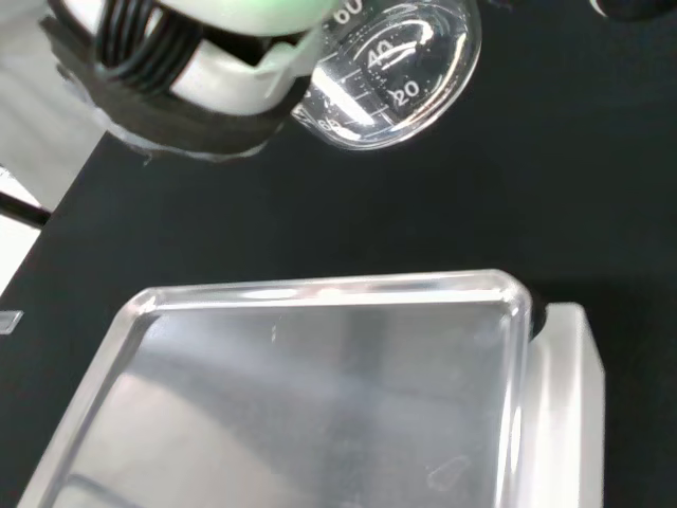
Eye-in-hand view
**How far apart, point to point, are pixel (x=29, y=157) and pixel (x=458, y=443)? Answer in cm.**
109.4 cm

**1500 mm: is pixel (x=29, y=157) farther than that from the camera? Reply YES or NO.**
NO

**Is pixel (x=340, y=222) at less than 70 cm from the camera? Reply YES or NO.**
YES

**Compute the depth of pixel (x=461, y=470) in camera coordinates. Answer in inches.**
7.5 in

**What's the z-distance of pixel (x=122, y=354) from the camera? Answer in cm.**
28.3 cm

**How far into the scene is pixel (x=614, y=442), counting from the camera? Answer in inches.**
9.8 in

